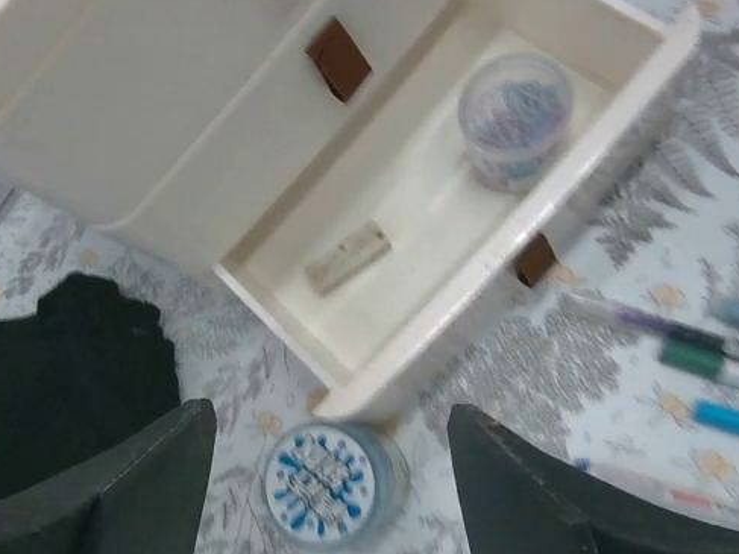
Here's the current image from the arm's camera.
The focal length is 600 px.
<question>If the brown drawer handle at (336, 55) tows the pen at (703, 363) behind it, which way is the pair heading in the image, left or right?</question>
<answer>Left</answer>
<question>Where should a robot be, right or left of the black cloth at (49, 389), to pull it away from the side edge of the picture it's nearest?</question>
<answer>Right</answer>
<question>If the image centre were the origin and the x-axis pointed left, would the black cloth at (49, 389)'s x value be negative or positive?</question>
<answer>Positive</answer>
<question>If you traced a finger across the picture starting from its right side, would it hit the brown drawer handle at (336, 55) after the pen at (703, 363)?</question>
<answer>Yes</answer>
